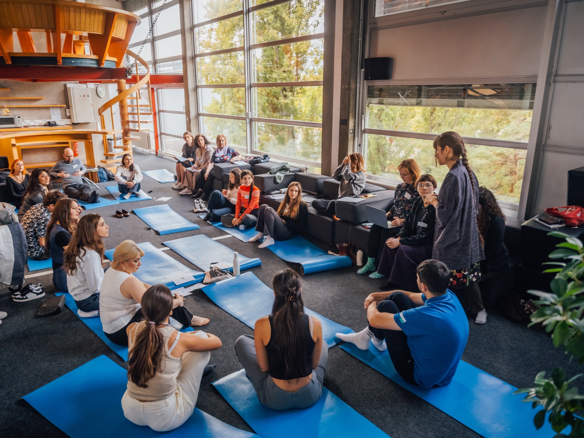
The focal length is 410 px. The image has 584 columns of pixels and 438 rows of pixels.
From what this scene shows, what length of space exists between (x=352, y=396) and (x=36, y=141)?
9971 mm

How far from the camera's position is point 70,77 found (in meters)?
4.35

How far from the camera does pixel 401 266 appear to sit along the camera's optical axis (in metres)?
4.35

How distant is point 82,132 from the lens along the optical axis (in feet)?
34.0

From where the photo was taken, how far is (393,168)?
6.65 metres

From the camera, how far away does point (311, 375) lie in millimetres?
2733

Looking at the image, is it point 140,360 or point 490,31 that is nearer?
point 140,360

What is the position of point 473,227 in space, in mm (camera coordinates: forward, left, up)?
(3652, -1628, -75)

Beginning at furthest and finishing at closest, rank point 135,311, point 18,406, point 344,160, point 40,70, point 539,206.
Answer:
1. point 344,160
2. point 539,206
3. point 40,70
4. point 135,311
5. point 18,406

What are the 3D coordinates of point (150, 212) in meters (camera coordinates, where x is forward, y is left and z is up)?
(7.45, 2.59, 0.12)

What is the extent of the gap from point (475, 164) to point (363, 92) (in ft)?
7.41

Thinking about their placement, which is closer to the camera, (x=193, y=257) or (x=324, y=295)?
(x=324, y=295)

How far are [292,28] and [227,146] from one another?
9.11ft

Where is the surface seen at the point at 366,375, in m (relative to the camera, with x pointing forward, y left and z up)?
(3.19, -0.59, -1.23)

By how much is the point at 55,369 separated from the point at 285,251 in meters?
3.08

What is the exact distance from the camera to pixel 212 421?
2.66 metres

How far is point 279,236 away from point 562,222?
345 centimetres

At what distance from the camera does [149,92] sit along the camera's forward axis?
43.1 ft

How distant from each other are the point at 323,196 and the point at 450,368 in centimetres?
405

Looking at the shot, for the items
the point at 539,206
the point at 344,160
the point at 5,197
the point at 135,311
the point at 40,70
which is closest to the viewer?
the point at 135,311

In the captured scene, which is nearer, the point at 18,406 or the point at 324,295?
the point at 18,406

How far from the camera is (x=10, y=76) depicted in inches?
159

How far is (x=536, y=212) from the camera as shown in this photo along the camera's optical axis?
193 inches
